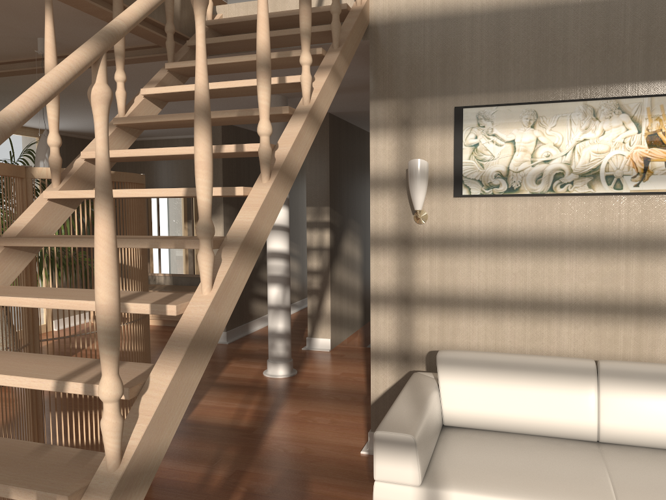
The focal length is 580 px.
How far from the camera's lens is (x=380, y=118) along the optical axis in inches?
130

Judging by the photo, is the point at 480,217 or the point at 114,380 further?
the point at 480,217

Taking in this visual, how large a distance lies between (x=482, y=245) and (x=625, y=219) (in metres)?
0.72

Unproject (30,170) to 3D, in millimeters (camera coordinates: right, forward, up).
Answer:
(-1333, 2546, 352)

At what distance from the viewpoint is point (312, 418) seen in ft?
13.1

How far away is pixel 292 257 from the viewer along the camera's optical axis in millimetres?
8057

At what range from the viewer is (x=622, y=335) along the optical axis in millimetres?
2977

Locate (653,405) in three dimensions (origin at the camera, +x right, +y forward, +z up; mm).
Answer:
(1398, 2516, -677)

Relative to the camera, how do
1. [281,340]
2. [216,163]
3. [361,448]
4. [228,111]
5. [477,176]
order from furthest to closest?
[216,163] > [281,340] > [361,448] > [477,176] > [228,111]

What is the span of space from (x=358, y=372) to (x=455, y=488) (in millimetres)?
2910

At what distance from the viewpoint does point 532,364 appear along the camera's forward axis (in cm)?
271

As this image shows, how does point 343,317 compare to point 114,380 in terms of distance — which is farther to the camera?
point 343,317

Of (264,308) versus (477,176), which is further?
(264,308)

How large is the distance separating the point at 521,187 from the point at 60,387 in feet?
7.96

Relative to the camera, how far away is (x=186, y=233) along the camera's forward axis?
755cm

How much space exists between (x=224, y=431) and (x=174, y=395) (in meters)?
2.46

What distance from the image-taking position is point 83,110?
5.50 metres

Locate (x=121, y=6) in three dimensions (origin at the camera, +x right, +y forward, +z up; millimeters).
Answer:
(-978, 2672, 1128)

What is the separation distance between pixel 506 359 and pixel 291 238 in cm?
547

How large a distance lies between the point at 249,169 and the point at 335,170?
128 cm

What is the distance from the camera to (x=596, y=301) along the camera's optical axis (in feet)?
9.86

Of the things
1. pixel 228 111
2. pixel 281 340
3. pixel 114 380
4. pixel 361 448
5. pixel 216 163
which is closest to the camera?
pixel 114 380

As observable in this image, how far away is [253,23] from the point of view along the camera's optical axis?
332cm
